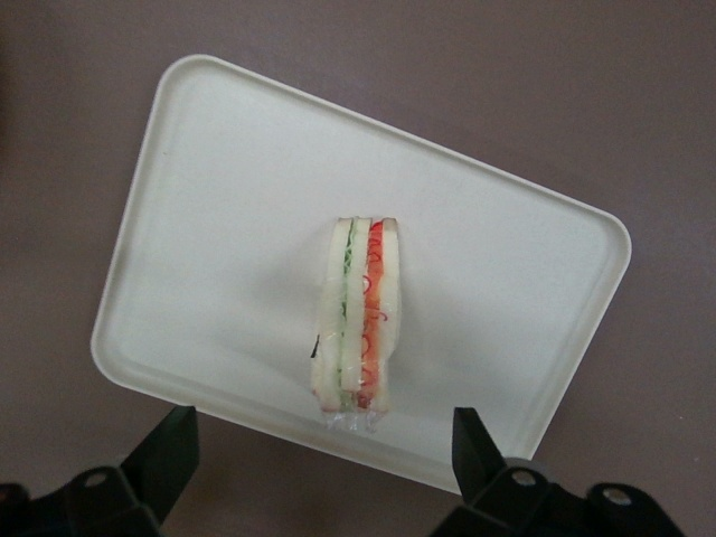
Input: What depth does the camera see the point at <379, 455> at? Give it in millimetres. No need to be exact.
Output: Roughly 376 millimeters.
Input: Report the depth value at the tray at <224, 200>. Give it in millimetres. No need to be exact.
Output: Roughly 331 millimeters.
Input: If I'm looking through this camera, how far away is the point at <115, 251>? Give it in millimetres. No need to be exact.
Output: Roughly 335 millimeters.
